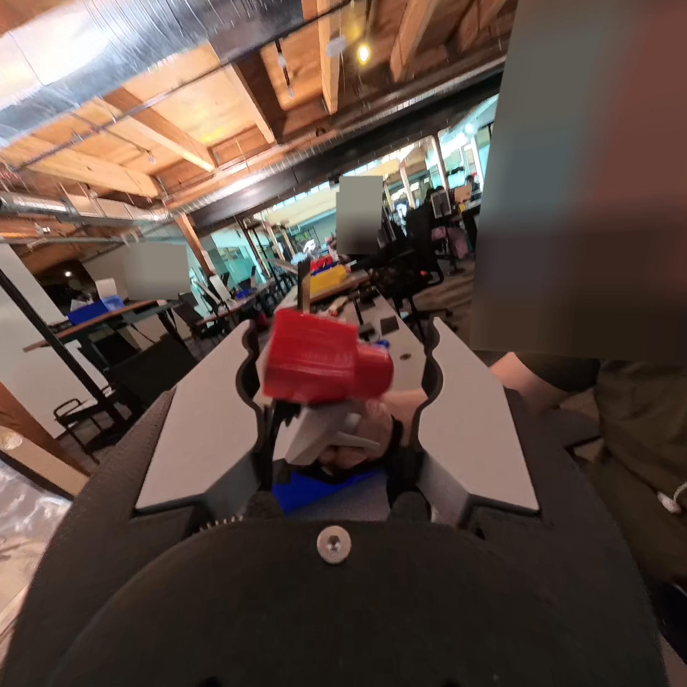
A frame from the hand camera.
Question: How far into the scene is the point at (8, 271), counting from the camera (feet)? Round it.
Answer: Close to 14 feet.

Question: Under 0.4 feet from the camera, the point at (219, 505)?
Answer: yes

Question: I'm trying to figure out how much farther back the point at (259, 113) is than the point at (593, 562). Any idea (feet)? Round it.
Answer: My estimate is 13 feet.

Question: Need depth of the point at (322, 66) from the camera. In feet, please. Round it.
Answer: Approximately 14 feet.

Question: From this vantage point, how far off is the point at (258, 88) (feet)? Round it.
Answer: Roughly 14 feet.

Question: Can you tell how far the point at (184, 312) is from the camera (feet)? Round it.
Answer: Around 15 feet.

